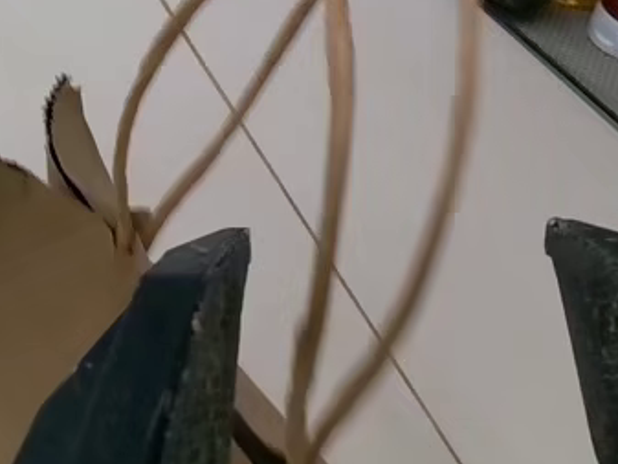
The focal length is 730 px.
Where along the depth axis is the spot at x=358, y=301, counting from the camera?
Approx. 0.319 meters
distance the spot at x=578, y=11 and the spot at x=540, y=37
Approx. 0.058 meters
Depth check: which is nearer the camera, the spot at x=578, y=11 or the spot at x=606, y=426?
The spot at x=606, y=426
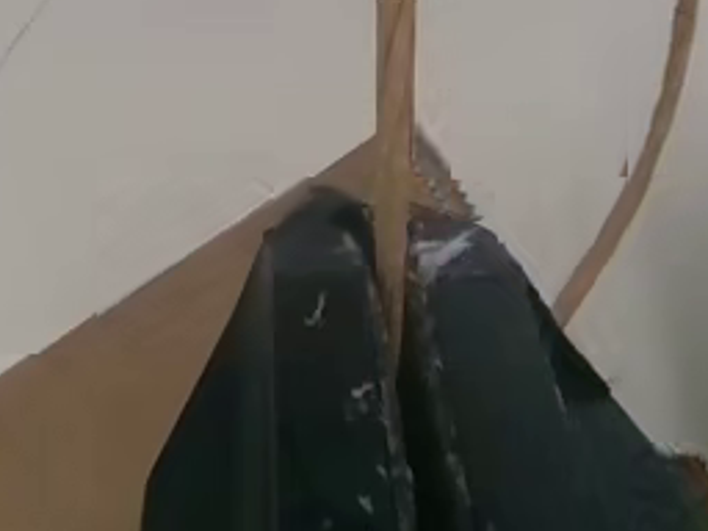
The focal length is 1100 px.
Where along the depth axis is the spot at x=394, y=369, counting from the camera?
Approx. 0.072 meters
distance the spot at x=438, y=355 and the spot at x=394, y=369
Approx. 0.003 meters
